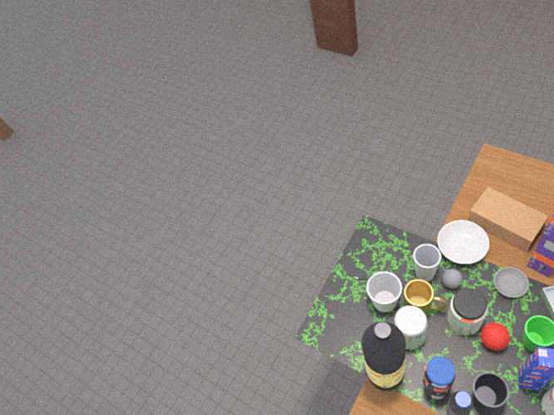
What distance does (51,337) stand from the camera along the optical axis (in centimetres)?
234.9

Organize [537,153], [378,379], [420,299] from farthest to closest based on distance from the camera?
[537,153], [420,299], [378,379]

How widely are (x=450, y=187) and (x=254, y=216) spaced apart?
0.99 m

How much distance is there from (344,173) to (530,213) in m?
1.34

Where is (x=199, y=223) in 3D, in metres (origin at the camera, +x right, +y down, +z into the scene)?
(-0.400, 0.083, 2.530)

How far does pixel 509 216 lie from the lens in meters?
1.23

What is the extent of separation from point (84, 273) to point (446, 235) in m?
1.89

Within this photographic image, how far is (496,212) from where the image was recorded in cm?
124.2

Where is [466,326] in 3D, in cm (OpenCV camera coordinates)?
(43.9, 27.7, 110.0)

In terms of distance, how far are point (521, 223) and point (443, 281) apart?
0.830 feet

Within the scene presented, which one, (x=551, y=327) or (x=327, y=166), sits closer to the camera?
(x=551, y=327)

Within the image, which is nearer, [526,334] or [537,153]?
[526,334]

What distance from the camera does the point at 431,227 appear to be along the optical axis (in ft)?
7.35

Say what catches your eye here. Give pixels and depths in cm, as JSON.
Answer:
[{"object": "box", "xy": [507, 219], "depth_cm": 122.6}, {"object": "mug", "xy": [421, 296], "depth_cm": 122.0}, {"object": "bottle", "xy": [384, 355], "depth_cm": 92.2}, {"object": "cup", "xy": [384, 291], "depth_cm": 125.3}]

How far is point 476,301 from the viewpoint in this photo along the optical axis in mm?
1079

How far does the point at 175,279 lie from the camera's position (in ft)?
7.80

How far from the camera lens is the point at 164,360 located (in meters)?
2.17

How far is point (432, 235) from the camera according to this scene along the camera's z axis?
2.22 metres
